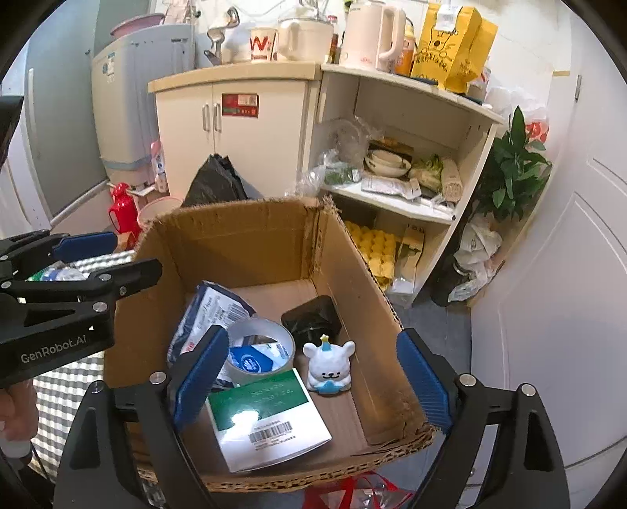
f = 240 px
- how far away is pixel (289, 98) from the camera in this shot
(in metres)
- Seen from the camera, pixel (289, 98) lies at a depth of 0.534 meters.
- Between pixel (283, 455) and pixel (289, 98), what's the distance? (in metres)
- The distance of pixel (283, 455) from pixel (289, 98) is about 0.709 meters.
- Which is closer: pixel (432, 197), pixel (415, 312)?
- Weighing pixel (432, 197) against pixel (415, 312) for camera distance, the nearer is pixel (432, 197).
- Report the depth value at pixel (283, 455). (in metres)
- The depth of pixel (283, 455) is 0.147 meters.
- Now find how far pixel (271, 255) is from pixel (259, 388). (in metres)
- The 3D distance between pixel (259, 388) and pixel (271, 255) comes to 0.188 meters.
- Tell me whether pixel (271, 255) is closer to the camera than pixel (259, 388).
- No
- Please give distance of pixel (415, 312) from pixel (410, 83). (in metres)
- A string stretched from pixel (415, 312) to pixel (410, 83) would measure 0.850 meters.
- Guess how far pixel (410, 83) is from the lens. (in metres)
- From the look of it, pixel (410, 83) is 0.415 meters from the camera.
